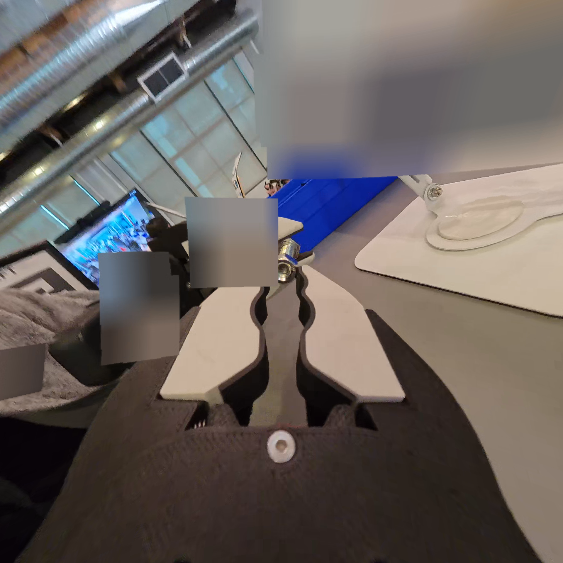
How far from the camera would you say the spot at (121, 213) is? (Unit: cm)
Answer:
Approximately 349.3 cm
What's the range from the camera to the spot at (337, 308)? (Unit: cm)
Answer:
Approximately 9.5 cm
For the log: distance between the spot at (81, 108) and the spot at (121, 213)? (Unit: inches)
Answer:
Approximately 64.5 in
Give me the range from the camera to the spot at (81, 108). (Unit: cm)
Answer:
Approximately 346.7 cm
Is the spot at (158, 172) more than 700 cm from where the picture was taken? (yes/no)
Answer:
No
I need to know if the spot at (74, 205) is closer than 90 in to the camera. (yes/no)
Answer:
No
